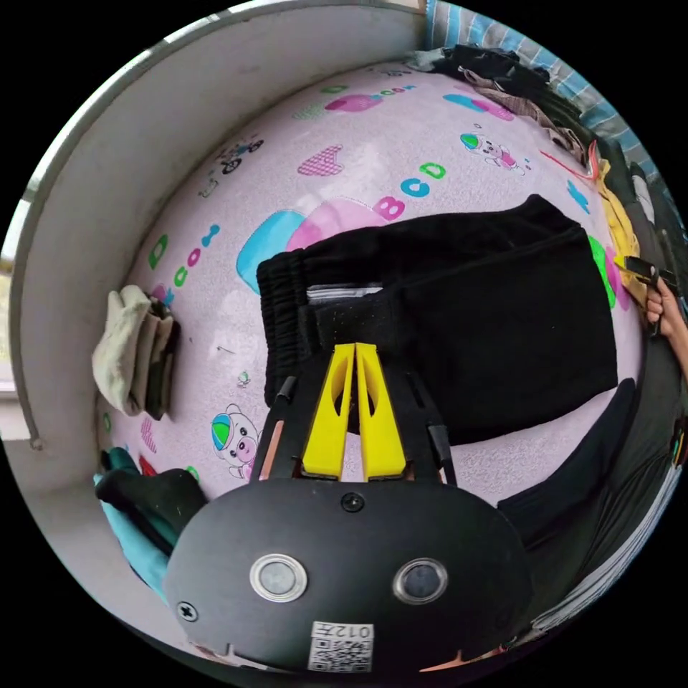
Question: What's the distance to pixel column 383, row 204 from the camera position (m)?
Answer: Approx. 0.308 m

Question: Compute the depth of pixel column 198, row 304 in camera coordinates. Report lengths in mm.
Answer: Approx. 371 mm

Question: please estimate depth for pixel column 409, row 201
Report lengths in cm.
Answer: Approx. 30.0 cm

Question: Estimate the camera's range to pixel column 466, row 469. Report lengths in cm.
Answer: Approx. 26.7 cm

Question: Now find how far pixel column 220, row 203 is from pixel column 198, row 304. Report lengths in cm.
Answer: Approx. 28.2 cm

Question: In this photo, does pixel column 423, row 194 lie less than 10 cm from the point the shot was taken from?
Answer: No

